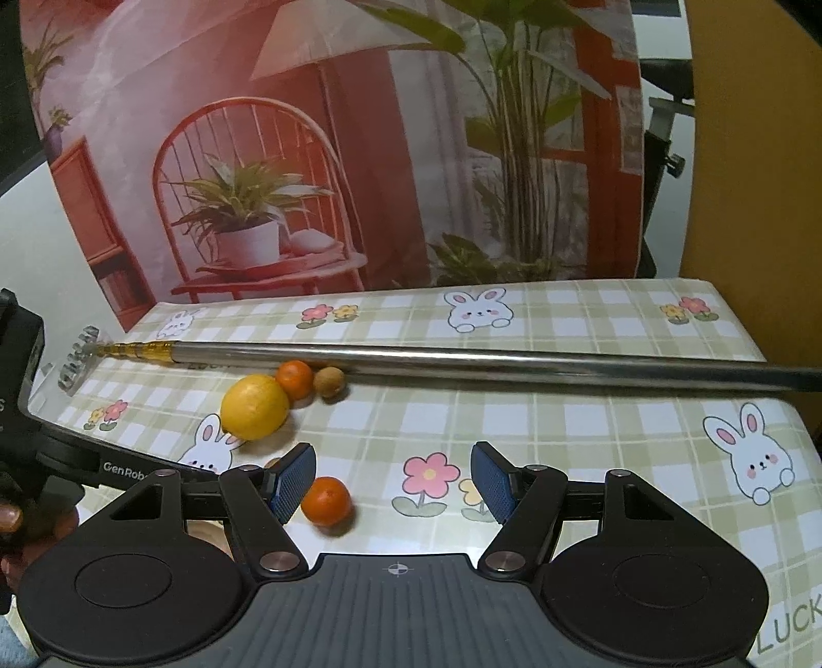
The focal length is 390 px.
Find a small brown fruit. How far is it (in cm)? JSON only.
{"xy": [329, 381], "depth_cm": 34.8}
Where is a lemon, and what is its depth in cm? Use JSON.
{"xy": [255, 404], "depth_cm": 30.8}
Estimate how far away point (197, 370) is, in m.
0.439
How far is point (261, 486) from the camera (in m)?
0.099
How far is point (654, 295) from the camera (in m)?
0.383
